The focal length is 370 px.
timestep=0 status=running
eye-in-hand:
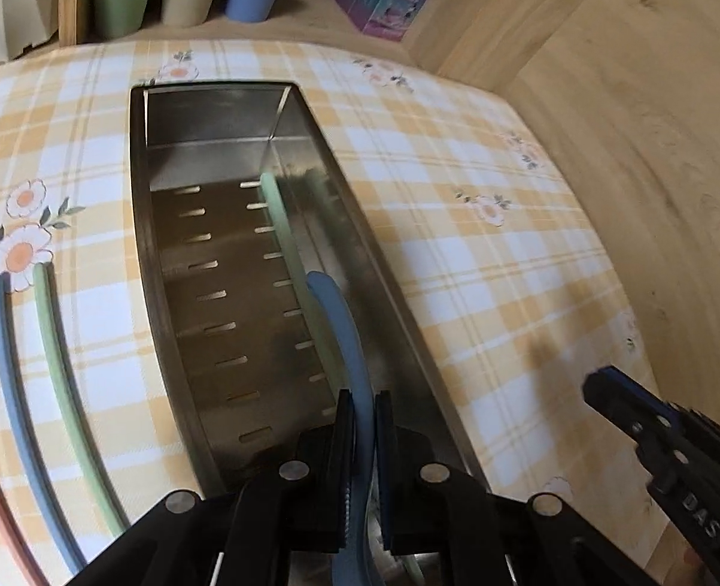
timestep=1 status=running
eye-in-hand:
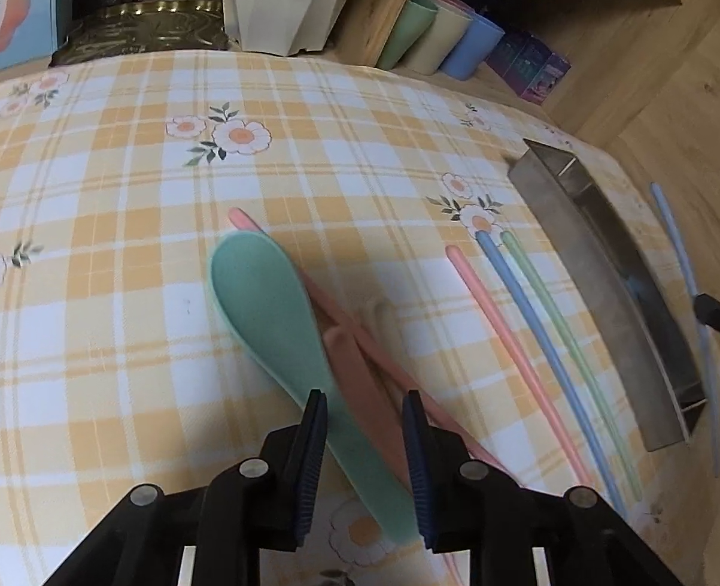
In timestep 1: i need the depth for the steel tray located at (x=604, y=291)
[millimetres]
Around 234 mm.
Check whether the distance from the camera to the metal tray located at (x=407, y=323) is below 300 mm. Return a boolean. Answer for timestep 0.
True
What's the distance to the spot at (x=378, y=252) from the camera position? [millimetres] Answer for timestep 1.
Around 200 mm.
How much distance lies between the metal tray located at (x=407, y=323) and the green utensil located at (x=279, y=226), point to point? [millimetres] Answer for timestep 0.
Roughly 88 mm in a straight line.
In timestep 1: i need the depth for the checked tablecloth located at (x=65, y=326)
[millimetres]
120 mm.
